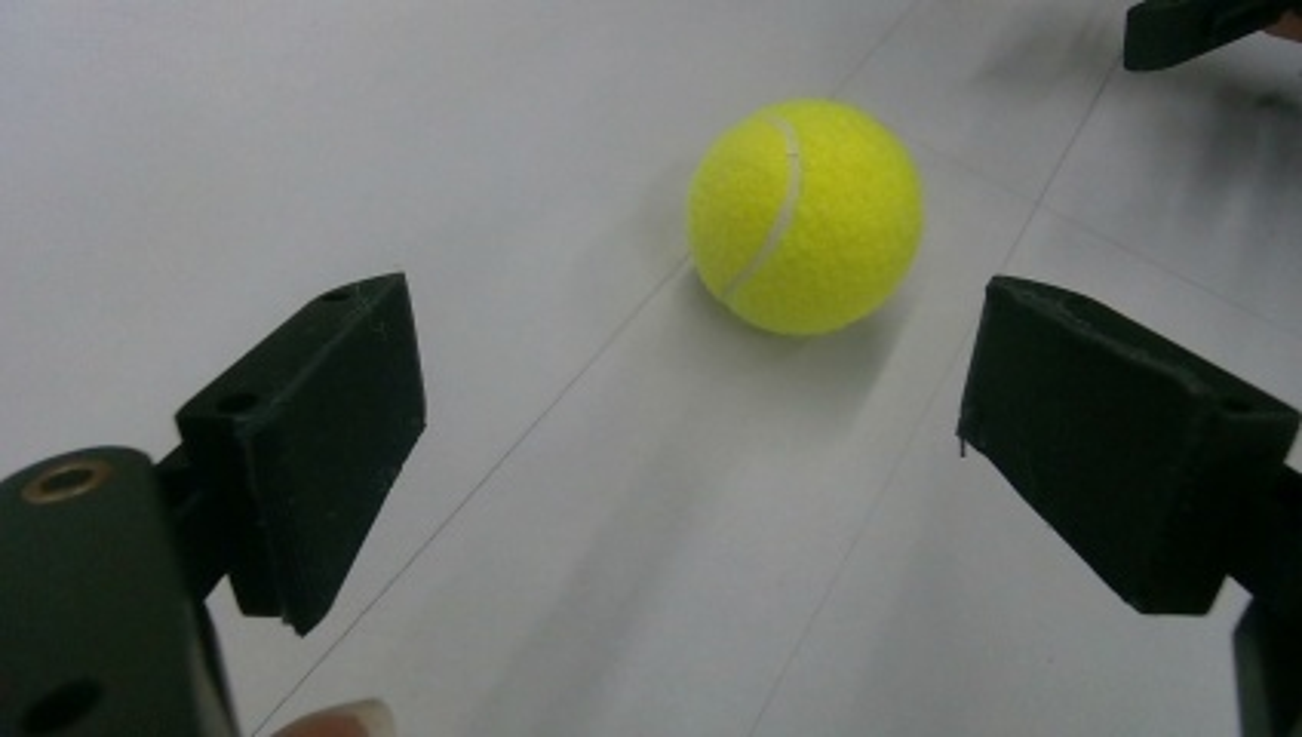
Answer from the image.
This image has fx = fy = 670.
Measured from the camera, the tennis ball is 16.6 cm away.
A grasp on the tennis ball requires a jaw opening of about 6.3 cm.
